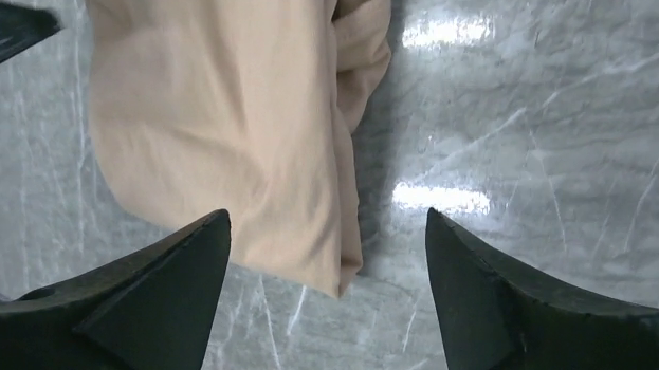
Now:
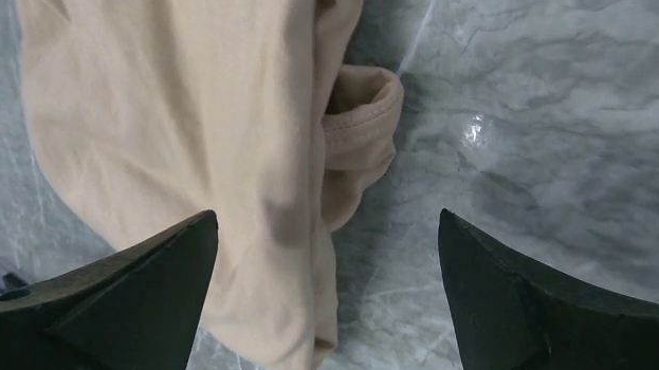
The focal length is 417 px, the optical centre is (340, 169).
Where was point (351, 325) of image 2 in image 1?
[373, 238]
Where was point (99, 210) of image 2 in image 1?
[147, 181]
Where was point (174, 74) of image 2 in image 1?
[216, 33]
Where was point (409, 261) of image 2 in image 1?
[415, 150]
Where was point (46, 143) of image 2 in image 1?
[104, 130]
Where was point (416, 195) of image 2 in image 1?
[411, 86]
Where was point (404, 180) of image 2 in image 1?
[401, 76]
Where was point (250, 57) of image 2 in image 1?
out of view
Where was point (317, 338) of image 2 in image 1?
[343, 250]
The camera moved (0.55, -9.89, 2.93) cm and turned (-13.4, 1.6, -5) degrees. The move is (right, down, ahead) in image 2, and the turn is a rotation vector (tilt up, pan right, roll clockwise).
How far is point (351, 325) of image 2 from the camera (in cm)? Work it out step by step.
In image 1: (373, 238)
Lens distortion: small
With the camera's turn undone = (373, 238) rotated by (13.4, -1.6, 5) degrees = (359, 142)
Disparity in y = 142 - 325 = -183 px
Pixels from centre = 142 - 169 = -27 px
Depth = (focal length × move down - pixels from centre × move ahead) / disparity = (417 × (-9.89) - (-27) × 2.93) / (-183) = (-4124.13 - (-79.11)) / (-183) = -4045.02 / (-183) = 22.1 cm
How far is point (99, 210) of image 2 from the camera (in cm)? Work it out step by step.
In image 1: (147, 181)
Lens distortion: small
With the camera's turn undone = (147, 181) rotated by (13.4, -1.6, 5) degrees = (131, 64)
Disparity in y = 64 - 210 = -146 px
Pixels from centre = 64 - 169 = -105 px
Depth = (focal length × move down - pixels from centre × move ahead) / disparity = (417 × (-9.89) - (-105) × 2.93) / (-146) = (-4124.13 - (-307.65)) / (-146) = -3816.48 / (-146) = 26.1 cm
